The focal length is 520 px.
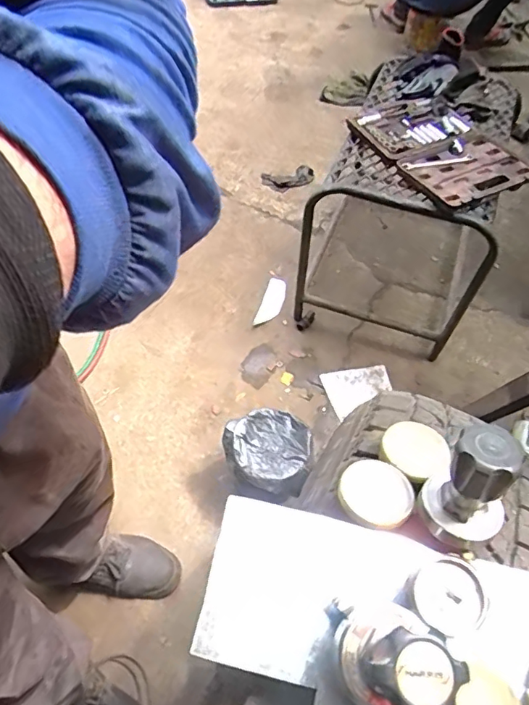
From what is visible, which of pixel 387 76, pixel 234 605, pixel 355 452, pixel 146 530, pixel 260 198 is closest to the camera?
pixel 234 605

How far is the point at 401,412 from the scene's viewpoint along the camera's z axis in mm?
664

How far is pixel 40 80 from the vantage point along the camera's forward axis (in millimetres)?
152

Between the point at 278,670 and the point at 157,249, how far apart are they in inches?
15.09

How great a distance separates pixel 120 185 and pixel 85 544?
2.865 ft

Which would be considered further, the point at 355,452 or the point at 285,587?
the point at 355,452

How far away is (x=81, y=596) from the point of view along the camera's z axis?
1148 mm

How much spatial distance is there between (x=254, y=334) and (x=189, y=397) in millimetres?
293

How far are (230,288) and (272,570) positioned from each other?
1.335 m

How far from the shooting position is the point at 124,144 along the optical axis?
159 mm

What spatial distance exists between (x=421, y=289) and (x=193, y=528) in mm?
1091

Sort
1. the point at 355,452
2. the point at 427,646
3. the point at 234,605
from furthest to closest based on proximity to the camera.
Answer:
the point at 355,452
the point at 234,605
the point at 427,646

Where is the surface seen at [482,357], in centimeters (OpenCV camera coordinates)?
(66.1, 1.4, 157.7)

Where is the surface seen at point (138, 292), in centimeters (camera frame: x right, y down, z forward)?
(-4.4, -2.1, 18.3)

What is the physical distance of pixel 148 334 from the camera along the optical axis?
1.599 meters

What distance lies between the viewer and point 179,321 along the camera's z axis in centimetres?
162.6

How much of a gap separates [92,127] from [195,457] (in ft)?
4.126

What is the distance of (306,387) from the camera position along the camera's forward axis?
1496mm

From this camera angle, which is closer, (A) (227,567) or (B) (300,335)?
(A) (227,567)

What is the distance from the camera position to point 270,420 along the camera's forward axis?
1195 millimetres

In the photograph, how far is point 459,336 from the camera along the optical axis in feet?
5.264

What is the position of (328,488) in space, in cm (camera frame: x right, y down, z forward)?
(7.0, 14.8, 56.5)

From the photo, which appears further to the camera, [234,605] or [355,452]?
[355,452]
